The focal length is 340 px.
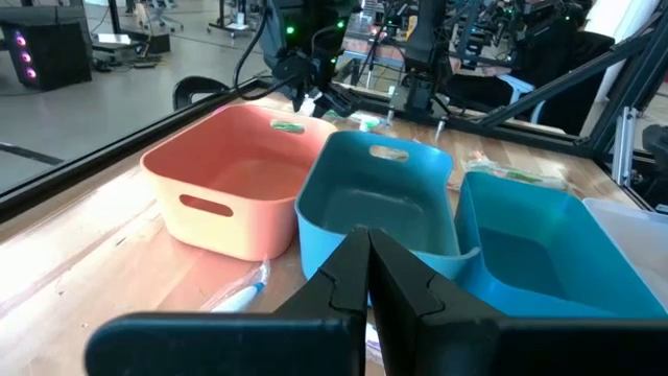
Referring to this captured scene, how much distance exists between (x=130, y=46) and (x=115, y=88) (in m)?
0.936

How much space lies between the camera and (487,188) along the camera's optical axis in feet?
1.300

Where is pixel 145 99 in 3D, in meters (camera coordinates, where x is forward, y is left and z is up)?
(3.041, 1.728, 0.830)

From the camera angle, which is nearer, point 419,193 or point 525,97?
point 419,193

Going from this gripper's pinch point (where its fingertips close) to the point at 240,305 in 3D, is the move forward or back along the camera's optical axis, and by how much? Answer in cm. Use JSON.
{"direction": "forward", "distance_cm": 15.9}

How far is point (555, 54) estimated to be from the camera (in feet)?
5.131

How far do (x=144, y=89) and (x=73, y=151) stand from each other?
136.7 centimetres

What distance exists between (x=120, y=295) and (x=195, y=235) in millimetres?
74

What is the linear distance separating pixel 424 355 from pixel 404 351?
1.2cm

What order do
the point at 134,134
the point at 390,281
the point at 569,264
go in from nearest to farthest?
the point at 390,281
the point at 569,264
the point at 134,134

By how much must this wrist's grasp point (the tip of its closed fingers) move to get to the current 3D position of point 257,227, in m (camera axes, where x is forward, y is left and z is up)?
(0.176, 0.077, -0.011)

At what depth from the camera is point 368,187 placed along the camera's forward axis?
0.445m

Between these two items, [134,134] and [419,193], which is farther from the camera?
[134,134]

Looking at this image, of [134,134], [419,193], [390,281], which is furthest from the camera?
[134,134]

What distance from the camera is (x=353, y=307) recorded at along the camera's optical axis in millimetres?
60

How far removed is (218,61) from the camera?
13.219 ft

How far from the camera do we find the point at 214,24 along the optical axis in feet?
16.469

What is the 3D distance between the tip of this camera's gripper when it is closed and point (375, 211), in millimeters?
306

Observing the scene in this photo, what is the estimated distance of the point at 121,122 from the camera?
2.573 m

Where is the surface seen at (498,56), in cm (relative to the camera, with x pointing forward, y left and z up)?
(182.1, -88.0, 73.0)

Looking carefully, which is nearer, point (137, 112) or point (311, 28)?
point (311, 28)

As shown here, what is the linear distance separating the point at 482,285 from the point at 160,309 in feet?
0.827

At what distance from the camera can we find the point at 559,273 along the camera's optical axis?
0.361m

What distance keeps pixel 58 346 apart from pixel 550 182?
647 millimetres

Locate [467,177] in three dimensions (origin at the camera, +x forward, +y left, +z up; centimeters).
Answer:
(39.3, -15.2, 1.7)

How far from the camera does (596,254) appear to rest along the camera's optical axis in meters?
0.320

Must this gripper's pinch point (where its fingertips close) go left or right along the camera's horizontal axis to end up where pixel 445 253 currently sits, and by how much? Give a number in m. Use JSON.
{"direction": "right", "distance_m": 0.095}
